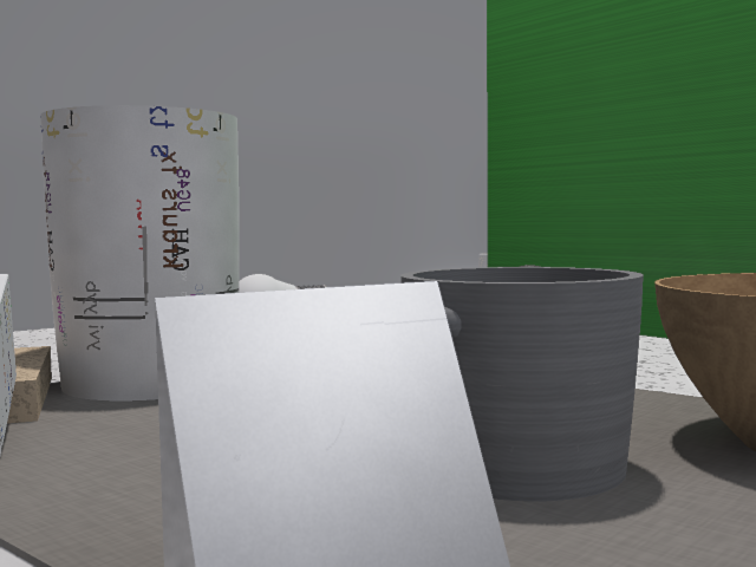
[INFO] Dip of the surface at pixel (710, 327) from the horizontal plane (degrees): 75
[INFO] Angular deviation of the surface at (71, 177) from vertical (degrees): 0
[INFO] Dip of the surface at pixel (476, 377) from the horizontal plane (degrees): 86
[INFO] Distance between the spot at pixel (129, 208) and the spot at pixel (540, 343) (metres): 0.226
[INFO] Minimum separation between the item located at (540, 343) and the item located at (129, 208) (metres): 0.144
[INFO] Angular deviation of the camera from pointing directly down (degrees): 86
